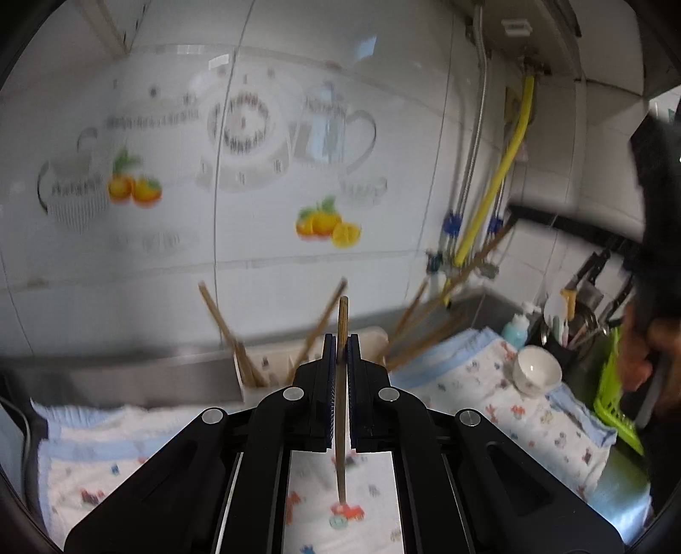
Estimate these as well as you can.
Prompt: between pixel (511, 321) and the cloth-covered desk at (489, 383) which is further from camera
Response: Pixel (511, 321).

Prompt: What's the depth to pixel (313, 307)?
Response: About 38.1 centimetres.

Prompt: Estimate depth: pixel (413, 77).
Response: About 29.6 centimetres.

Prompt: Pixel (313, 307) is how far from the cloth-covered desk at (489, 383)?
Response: About 40.1 centimetres.

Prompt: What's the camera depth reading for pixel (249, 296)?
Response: About 31.9 centimetres.

